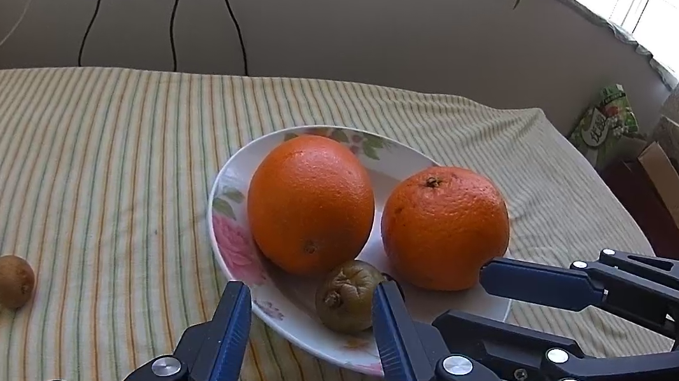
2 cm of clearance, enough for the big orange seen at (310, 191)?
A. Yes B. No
B
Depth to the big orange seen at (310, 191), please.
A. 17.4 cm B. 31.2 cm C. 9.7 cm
A
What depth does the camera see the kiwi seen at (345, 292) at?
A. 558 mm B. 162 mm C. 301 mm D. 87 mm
B
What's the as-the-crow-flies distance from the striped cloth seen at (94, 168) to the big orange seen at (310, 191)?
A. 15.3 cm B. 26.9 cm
A
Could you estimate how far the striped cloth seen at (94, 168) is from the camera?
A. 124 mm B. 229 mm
B
